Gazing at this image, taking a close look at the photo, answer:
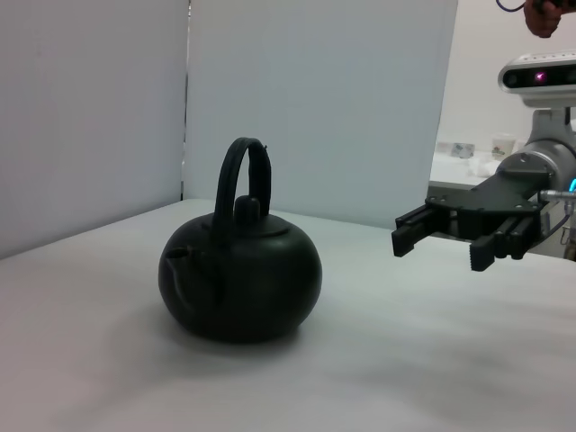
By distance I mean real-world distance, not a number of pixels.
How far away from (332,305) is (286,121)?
1.350 ft

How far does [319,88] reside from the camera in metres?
0.829

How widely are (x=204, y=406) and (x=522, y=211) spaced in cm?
24.6

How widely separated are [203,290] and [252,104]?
21.18 inches

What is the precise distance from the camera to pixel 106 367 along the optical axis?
0.379m

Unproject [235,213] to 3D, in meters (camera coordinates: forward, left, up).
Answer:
(0.414, 0.035, 0.003)

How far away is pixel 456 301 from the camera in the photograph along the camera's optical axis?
55.5 centimetres

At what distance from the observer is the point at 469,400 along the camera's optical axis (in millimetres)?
375

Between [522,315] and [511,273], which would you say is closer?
[522,315]

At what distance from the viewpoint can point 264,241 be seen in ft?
1.349

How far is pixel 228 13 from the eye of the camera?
0.845 meters

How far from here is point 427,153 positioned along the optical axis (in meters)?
0.807

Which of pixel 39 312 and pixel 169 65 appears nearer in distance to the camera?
pixel 39 312

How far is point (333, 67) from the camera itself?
0.816m

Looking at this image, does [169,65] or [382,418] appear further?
[169,65]

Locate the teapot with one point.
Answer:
(240, 271)

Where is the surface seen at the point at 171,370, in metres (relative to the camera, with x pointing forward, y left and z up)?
(0.382, 0.077, -0.106)

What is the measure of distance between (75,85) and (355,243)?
398 mm
